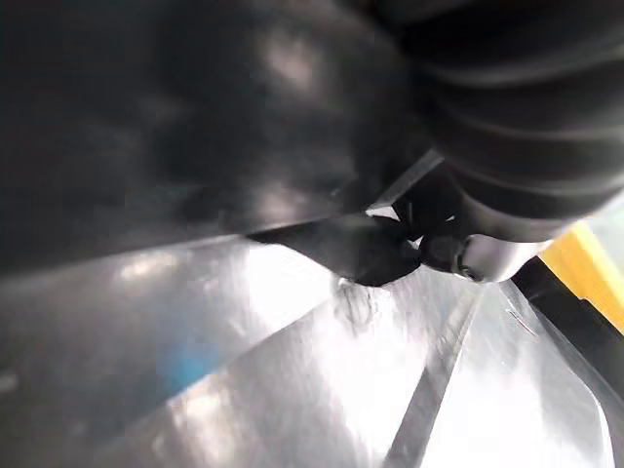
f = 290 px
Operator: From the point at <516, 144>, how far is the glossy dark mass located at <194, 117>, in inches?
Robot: 3.0 inches
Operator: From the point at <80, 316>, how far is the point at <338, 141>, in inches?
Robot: 3.0 inches
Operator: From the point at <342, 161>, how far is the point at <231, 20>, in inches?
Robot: 2.0 inches
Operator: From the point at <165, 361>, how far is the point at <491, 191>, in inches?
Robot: 3.8 inches
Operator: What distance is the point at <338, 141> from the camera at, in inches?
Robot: 3.5 inches
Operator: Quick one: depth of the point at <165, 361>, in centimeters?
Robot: 7.0 centimeters
